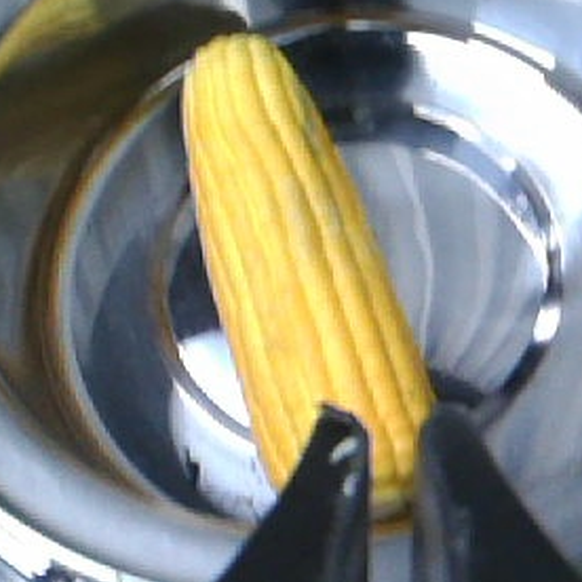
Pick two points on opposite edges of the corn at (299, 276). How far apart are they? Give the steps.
Real span ≈ 4.3 cm
Endpoints: (215, 301), (381, 253)
Span in the image = √((381 - 215)² + (301 - 253)²) = 173 px
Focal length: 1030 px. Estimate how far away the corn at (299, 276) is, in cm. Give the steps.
Depth = focal length · real span / span in the image = 1030 · 4.3 / 173 = 25.6 cm
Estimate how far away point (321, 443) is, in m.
0.103
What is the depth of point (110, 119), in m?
0.322
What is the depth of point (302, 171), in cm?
26.2
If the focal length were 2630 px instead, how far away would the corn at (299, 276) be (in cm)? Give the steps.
Depth = focal length · real span / span in the image = 2630 · 4.3 / 173 = 65.4 cm
